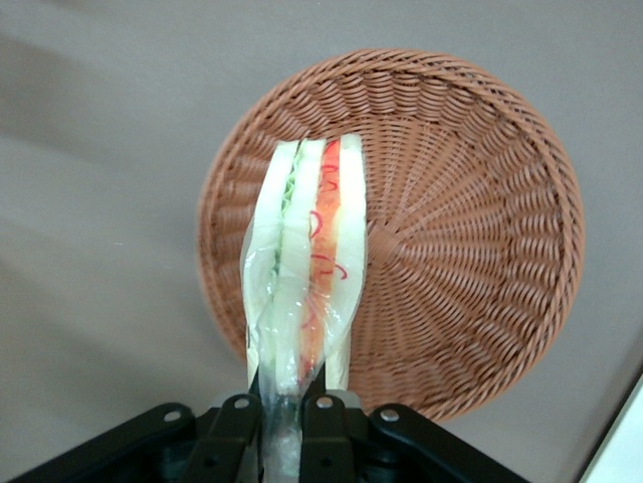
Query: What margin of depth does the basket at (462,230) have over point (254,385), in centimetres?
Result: The basket at (462,230) sits 19.4 cm further back.
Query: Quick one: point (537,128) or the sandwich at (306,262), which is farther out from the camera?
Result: That's point (537,128).
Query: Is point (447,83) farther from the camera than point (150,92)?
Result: No
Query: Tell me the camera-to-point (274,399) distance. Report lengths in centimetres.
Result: Close to 13.0 cm.
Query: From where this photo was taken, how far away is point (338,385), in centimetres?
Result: It's about 13.8 cm away.
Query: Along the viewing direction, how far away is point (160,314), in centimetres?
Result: Close to 38.0 cm.
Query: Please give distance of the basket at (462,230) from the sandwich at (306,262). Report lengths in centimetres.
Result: 20.7 cm
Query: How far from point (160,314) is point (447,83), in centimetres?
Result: 32.6 cm
